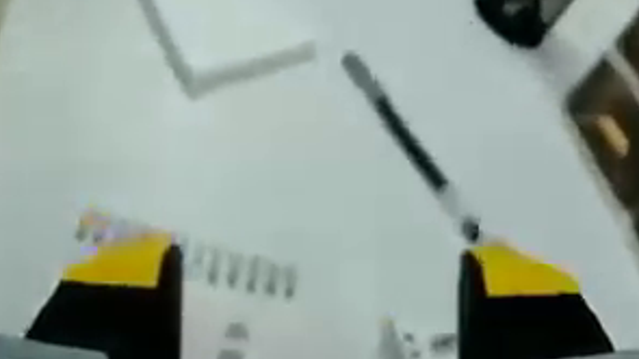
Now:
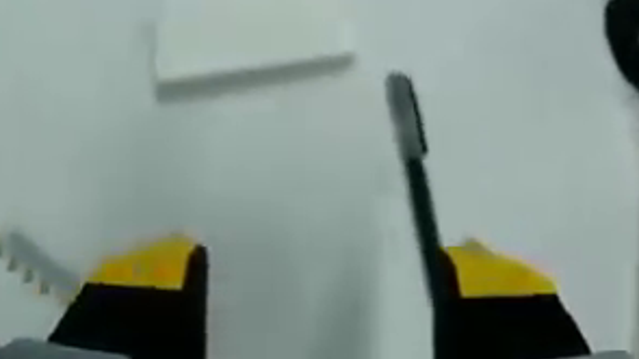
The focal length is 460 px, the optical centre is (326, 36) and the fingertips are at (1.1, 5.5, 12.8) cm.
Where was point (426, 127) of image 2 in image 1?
[382, 82]
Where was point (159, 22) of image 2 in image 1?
[176, 33]
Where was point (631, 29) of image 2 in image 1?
[497, 4]
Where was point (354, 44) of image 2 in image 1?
[315, 32]
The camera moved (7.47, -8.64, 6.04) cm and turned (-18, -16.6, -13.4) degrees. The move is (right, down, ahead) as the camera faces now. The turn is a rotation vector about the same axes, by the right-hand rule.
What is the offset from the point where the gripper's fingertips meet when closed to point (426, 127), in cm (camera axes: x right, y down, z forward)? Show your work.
Same point in image 1: (382, 82)
Lens distortion: small
Without the rotation = (382, 82) rotated by (18, 16.6, 13.4) degrees = (532, -36)
Shift in y = -36 - 127 = -163 px
Pixels from centre = -36 - 36 = -72 px
Depth = (focal length * move down - pixels from centre * move ahead) / shift = (460 * (-8.64) - (-72) * 6.04) / (-163) = (-3974.4 - (-434.88)) / (-163) = -3539.52 / (-163) = 21.7 cm
Right of the camera = (x - centre x) * depth / focal length = (426 - 326) * 21.7 / 460 = 4.7 cm
Down from the camera = (y - centre y) * depth / focal length = (127 - 36) * 21.7 / 460 = 4.3 cm
Offset = (right, down, depth) - fingertips = (4.7, 4.3, 21.7) - (1.1, 5.5, 12.8) = (3.6, -1.2, 8.9) cm
Between the fingers? no
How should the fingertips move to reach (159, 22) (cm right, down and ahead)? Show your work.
Same point in image 1: (176, 33)
Lens distortion: small
Without the rotation = (176, 33) rotated by (18, 16.6, 13.4) degrees = (331, -133)
Shift in x = 331 - 159 = 172 px
Pixels from centre = 331 - 326 = 5 px
Depth = (focal length * move right - pixels from centre * move ahead) / shift = (460 * 7.47 - 5 * 6.04) / 172 = (3436.2 - 30.2) / 172 = 3406 / 172 = 19.8 cm
Right of the camera ≈ -7.6 cm
Down from the camera ≈ -0.6 cm
Offset = (right, down, depth) - fingertips = (-7.6, -0.6, 19.8) - (1.1, 5.5, 12.8) = (-8.7, -6.1, 7.0) cm
Between the fingers? no
